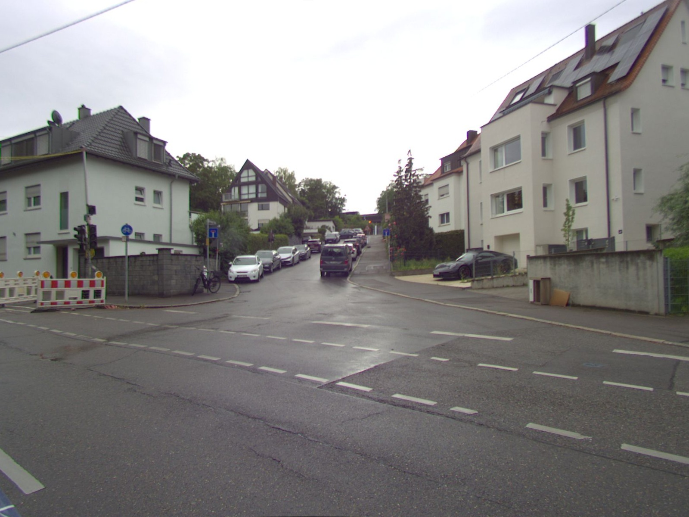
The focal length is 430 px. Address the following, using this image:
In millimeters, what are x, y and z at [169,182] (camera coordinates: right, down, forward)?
(-12106, -5074, 28825)

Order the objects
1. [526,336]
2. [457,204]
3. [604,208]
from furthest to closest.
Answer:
[457,204]
[604,208]
[526,336]

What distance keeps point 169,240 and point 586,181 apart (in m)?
25.5

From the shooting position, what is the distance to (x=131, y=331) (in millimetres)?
9595

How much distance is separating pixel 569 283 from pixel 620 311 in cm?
171

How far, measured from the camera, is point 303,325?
9.92m

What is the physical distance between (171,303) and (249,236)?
49.1 ft

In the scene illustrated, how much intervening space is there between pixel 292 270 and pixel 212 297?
15.6 meters

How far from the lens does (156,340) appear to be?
54.6ft

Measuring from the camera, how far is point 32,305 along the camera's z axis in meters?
16.2

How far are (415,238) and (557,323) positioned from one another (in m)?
25.7

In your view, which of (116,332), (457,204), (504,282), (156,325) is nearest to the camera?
(116,332)

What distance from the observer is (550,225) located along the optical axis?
26.1 m

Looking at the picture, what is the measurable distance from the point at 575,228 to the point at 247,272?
18.4m

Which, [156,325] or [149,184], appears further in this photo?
[149,184]

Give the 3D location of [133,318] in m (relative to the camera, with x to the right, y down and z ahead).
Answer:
(-6.13, 1.69, 12.01)

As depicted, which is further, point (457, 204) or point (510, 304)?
point (457, 204)

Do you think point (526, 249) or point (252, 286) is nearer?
point (252, 286)

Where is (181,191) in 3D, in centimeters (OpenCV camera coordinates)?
(-1164, -462, 2982)

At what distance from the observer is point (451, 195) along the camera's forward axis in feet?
148

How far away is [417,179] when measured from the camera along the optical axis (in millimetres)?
32821

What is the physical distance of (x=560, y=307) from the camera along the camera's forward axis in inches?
490

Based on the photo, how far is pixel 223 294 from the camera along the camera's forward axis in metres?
18.8
